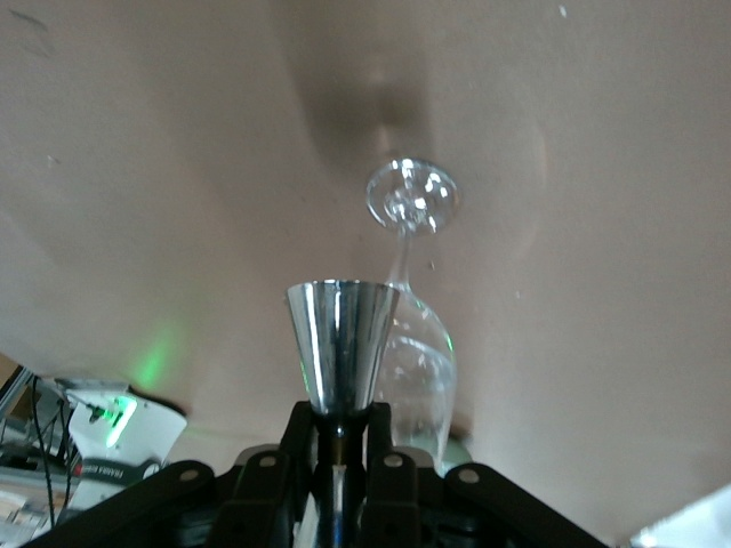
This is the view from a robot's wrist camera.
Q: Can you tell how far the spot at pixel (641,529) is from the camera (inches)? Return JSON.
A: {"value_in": 39.3}
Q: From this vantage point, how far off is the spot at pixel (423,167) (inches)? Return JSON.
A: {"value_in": 12.1}
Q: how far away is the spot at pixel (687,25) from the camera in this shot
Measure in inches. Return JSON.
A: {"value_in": 8.5}
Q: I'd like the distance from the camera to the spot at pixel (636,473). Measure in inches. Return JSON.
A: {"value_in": 28.1}
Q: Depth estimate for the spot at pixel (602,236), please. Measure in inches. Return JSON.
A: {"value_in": 13.1}
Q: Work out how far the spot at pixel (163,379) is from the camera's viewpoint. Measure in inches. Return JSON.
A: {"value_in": 28.1}
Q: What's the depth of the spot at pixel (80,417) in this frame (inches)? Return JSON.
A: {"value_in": 31.1}
